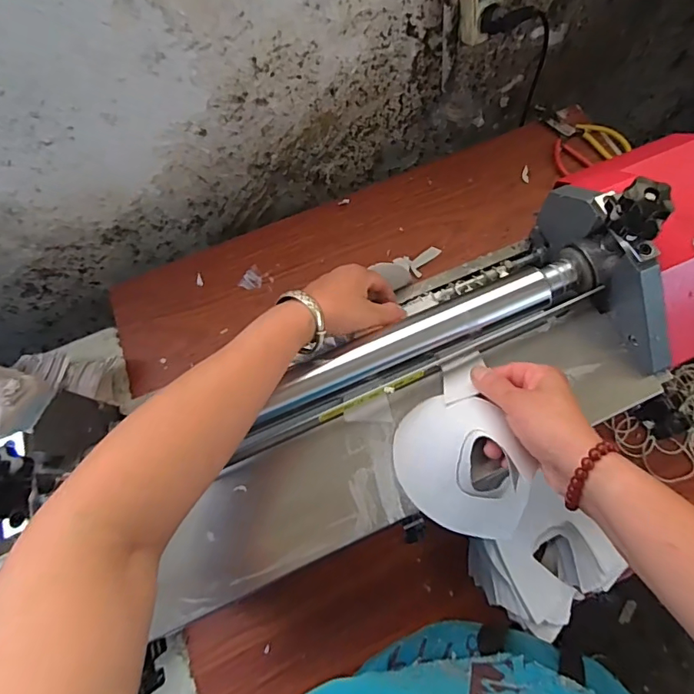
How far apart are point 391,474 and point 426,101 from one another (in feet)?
2.047

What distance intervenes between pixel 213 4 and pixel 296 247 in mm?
331

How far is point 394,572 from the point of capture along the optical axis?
24.02 inches

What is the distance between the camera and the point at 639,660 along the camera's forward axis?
1.154 metres

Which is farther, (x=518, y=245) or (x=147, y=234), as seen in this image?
(x=147, y=234)

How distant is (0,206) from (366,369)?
0.545 m

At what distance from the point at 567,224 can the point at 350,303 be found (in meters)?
0.231

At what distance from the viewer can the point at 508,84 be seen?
82.0 centimetres

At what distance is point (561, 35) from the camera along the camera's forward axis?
0.741 m

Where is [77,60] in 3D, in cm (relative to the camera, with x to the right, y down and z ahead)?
(-29.0, -31.1, 50.6)

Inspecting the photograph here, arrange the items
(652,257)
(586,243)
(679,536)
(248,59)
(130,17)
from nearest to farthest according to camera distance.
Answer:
(679,536), (652,257), (586,243), (130,17), (248,59)

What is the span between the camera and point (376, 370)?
1.477ft

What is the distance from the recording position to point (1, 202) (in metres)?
0.639

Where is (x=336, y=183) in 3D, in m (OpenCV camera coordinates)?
(-0.018, -0.312, 0.886)

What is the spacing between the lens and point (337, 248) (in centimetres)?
72.7

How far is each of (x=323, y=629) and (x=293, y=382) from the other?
0.320 metres

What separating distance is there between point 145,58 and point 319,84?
9.21 inches

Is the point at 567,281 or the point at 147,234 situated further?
the point at 147,234

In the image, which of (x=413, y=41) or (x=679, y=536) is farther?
(x=413, y=41)

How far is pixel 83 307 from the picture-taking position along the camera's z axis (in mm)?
922

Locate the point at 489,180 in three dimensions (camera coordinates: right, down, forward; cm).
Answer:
(22.7, -26.8, 73.4)

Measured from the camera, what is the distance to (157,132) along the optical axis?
633 millimetres

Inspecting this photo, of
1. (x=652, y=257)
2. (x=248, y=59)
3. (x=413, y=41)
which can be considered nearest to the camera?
(x=652, y=257)
